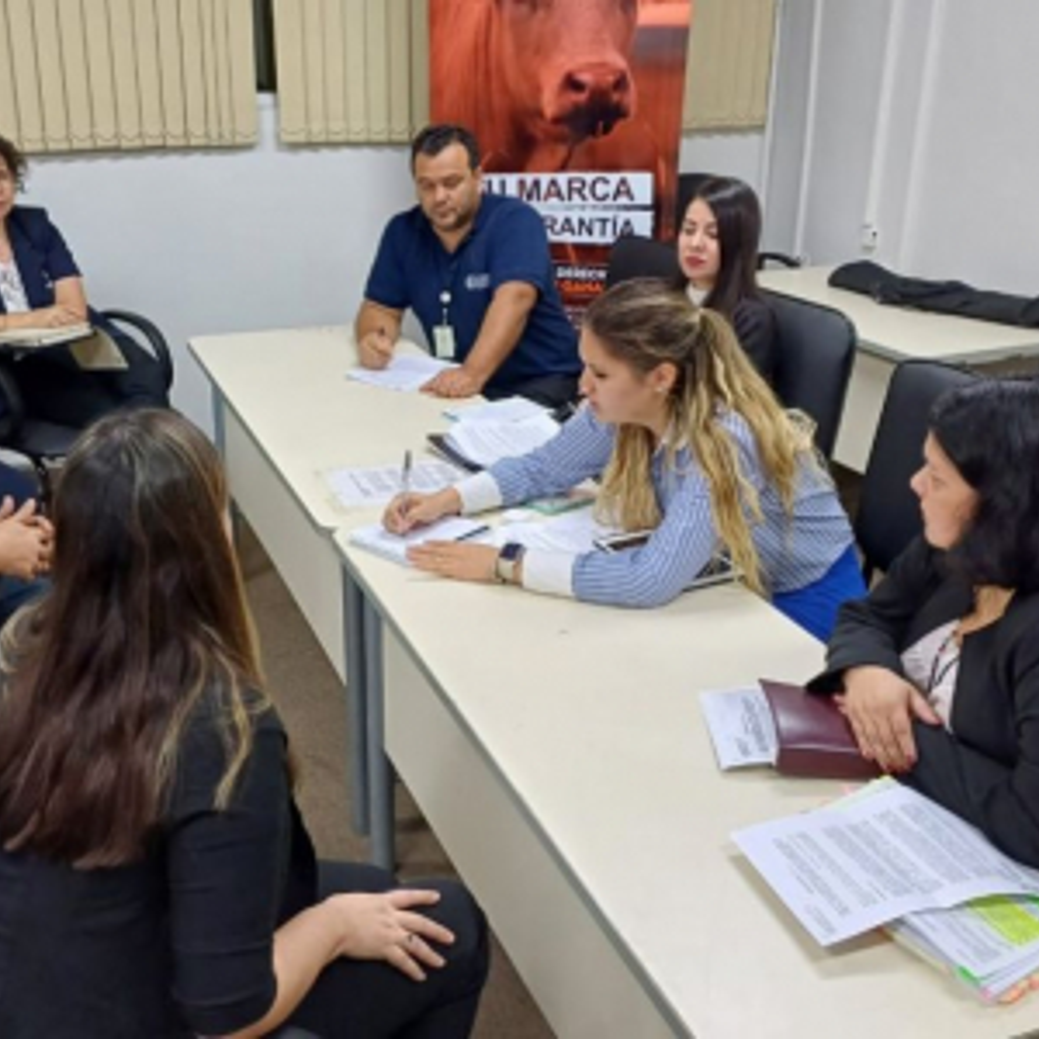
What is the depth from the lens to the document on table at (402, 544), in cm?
199.7
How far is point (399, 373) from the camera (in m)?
2.984
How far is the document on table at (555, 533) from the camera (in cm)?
197.9
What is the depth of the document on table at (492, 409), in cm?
261.3
